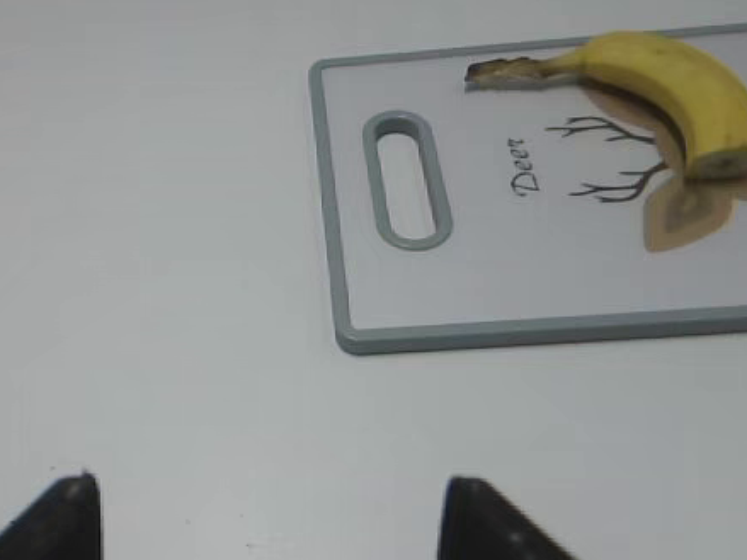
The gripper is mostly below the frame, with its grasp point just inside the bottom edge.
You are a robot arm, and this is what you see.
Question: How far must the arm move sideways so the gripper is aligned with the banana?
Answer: right 227 mm

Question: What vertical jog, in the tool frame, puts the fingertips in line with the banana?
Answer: up 33 mm

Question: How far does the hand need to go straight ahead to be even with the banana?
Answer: 372 mm

